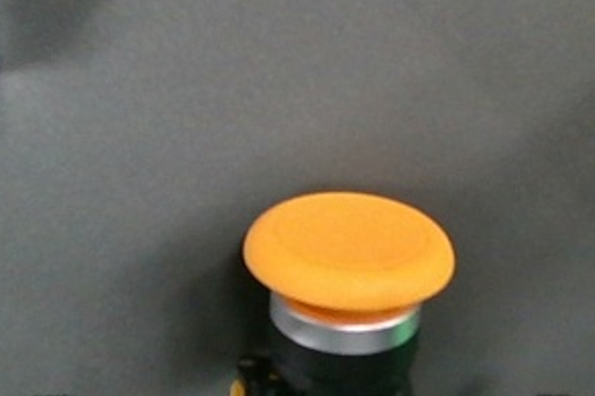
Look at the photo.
the orange-yellow-capped button located at (337, 254) measured width:
3.9 centimetres
depth of the orange-yellow-capped button located at (337, 254):
14.3 centimetres
